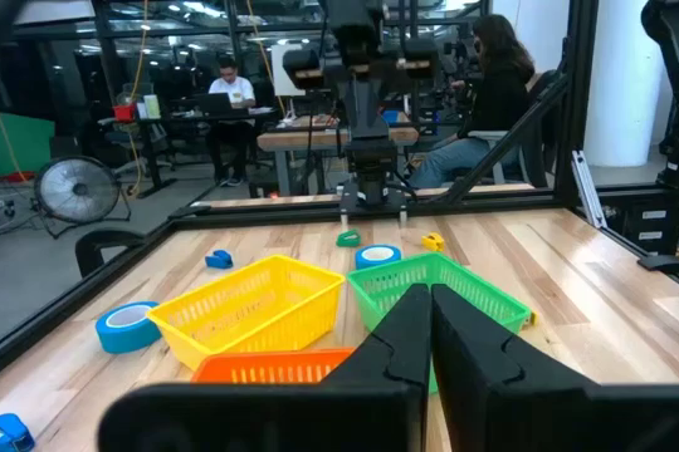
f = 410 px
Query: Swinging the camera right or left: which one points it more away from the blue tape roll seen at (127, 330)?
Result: Right.
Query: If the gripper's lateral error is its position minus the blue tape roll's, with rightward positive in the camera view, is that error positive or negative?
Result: Positive.
